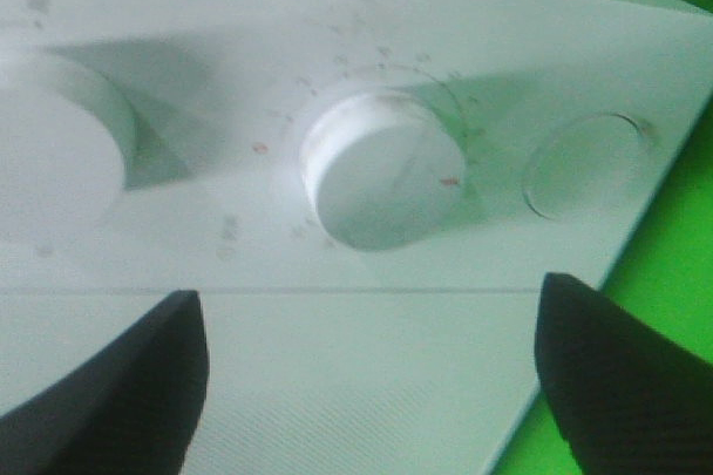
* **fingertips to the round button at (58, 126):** 2.7 inches
